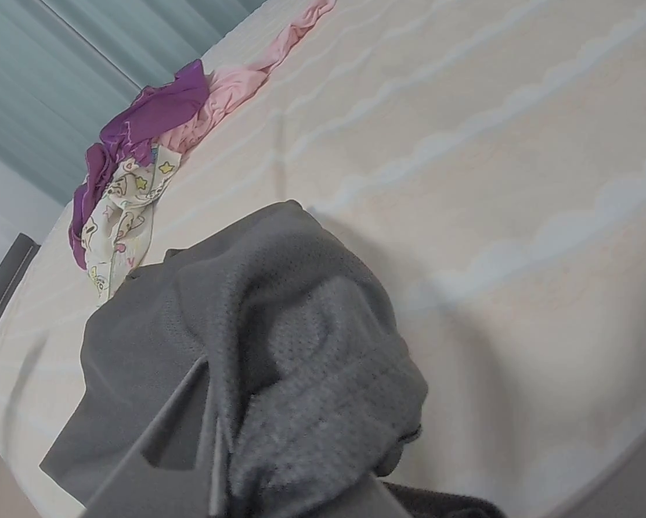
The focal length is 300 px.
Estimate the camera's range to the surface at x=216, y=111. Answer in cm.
~38.3cm
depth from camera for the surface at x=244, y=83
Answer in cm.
~35.7cm
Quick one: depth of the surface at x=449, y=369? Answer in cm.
~11.4cm
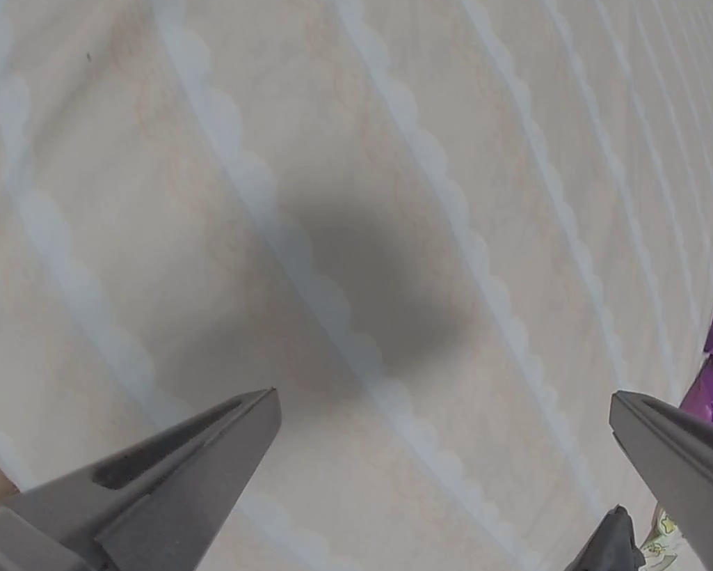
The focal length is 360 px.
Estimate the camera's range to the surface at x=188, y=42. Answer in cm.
~12.1cm
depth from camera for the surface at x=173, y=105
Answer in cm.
~12.3cm
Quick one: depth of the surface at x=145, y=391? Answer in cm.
~13.3cm
